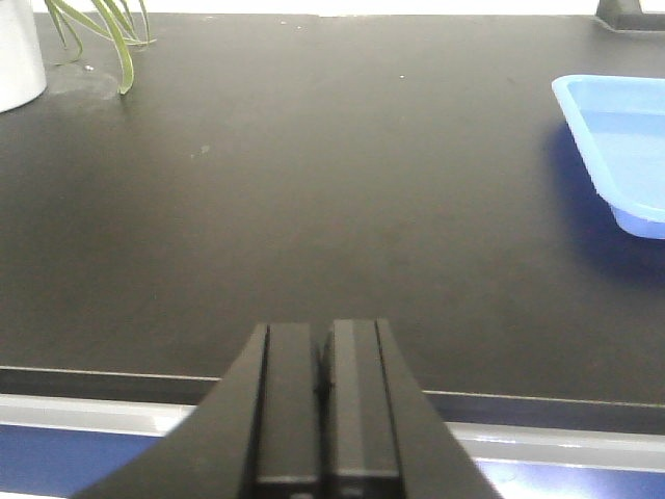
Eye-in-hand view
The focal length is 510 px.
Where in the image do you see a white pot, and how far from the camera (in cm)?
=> (16, 57), 52.0 cm
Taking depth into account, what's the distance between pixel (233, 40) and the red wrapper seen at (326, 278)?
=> I can't spot any red wrapper.
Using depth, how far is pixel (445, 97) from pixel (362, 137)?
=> 12.6 cm
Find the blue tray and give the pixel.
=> (613, 136)
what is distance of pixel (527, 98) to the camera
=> 52.9 cm
